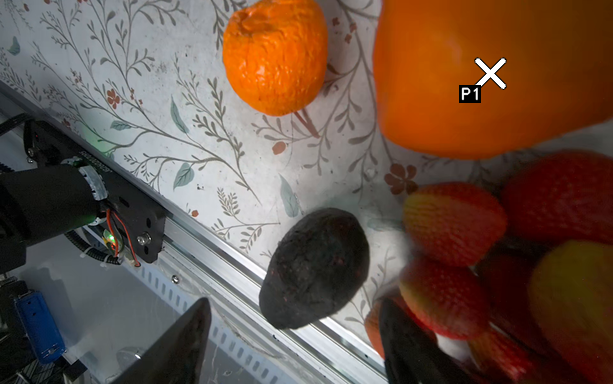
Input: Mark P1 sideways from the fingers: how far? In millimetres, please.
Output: Right 45 mm
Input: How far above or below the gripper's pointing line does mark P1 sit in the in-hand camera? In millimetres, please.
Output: Up 87 mm
